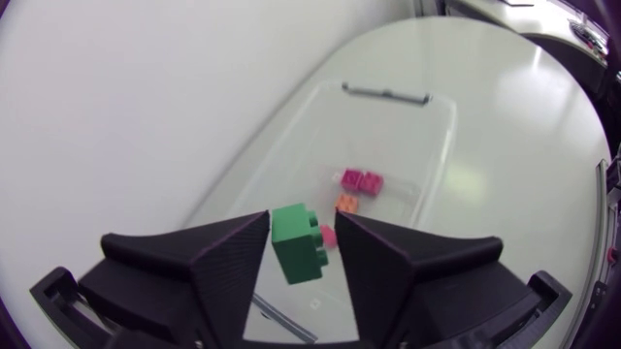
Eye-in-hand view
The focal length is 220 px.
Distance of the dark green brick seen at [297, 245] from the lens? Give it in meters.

roughly 0.099 m

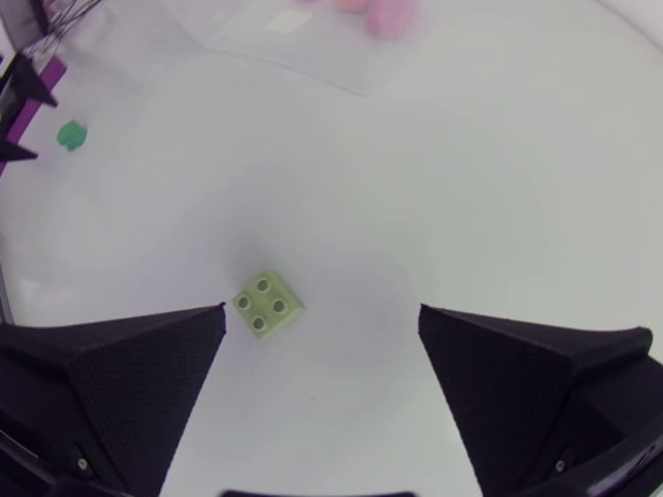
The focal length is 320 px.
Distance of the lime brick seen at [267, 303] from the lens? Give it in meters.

roughly 0.191 m

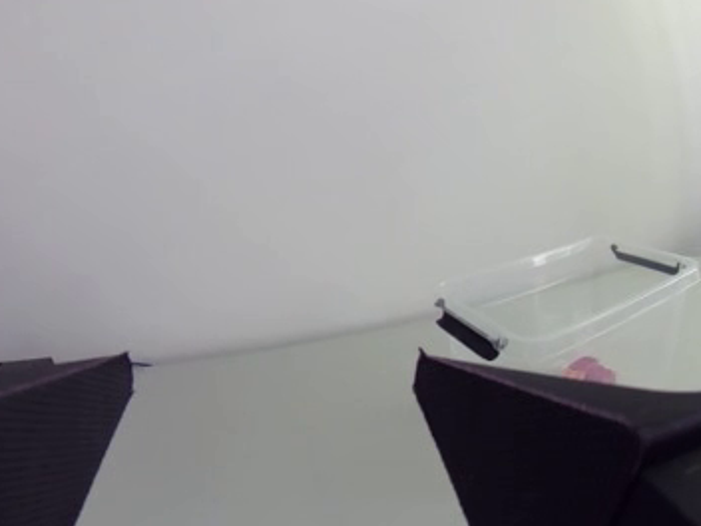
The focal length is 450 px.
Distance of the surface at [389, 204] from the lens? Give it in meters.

roughly 0.797 m

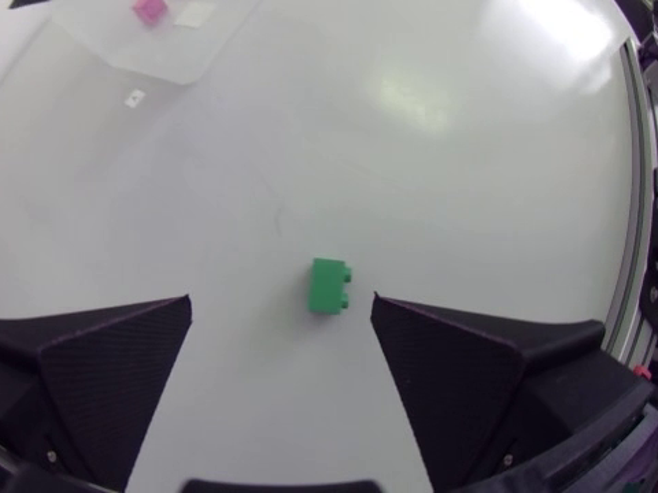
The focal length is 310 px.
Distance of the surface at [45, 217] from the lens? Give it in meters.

roughly 0.216 m

